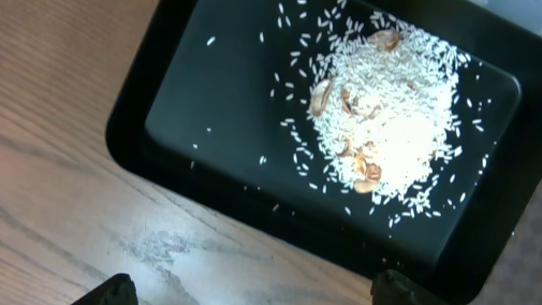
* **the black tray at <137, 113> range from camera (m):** 0.240
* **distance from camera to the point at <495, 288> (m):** 0.277
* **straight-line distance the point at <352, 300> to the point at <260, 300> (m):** 0.073
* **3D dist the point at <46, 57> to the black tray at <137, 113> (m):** 0.083
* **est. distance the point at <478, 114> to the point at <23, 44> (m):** 0.340
